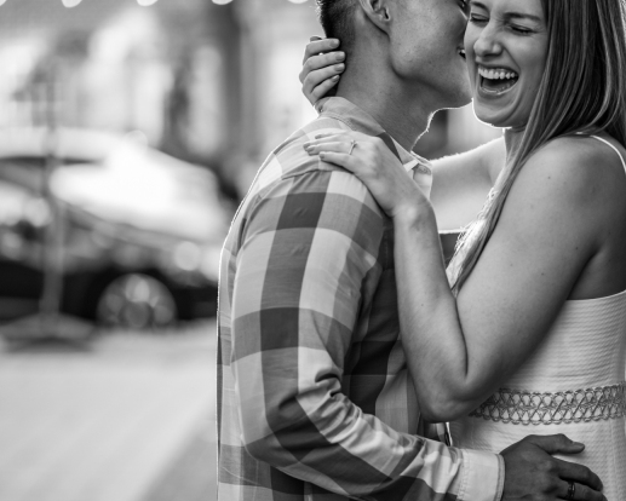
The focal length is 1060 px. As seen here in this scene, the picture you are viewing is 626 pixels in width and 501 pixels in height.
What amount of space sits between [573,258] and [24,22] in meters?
19.4

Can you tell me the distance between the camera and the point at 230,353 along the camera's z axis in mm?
2209

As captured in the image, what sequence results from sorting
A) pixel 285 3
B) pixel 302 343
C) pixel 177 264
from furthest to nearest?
pixel 285 3
pixel 177 264
pixel 302 343

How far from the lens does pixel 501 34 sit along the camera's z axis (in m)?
2.11

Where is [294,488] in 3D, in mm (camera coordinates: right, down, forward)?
(-35, 464, 2087)

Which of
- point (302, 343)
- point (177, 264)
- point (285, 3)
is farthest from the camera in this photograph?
point (285, 3)

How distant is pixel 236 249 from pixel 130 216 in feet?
33.3

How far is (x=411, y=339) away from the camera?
1.95 meters

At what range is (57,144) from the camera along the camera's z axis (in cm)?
1298

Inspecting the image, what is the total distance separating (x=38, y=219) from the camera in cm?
1230

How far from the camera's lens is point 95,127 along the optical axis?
20031mm

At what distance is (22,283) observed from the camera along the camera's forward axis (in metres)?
12.4

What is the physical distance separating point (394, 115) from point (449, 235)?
423mm

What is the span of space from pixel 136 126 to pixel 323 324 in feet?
61.1

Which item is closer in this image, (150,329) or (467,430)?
(467,430)

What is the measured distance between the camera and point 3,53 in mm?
20045

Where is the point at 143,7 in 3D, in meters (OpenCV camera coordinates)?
(-3.18, -4.55, 19.81)

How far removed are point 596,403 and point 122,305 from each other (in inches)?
398

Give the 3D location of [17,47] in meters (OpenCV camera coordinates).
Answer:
(-5.55, -3.81, 20.00)

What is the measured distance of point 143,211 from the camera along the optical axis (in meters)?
12.3

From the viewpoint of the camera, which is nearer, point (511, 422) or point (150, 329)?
point (511, 422)

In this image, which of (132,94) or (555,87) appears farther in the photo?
(132,94)

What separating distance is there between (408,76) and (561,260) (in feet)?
2.07
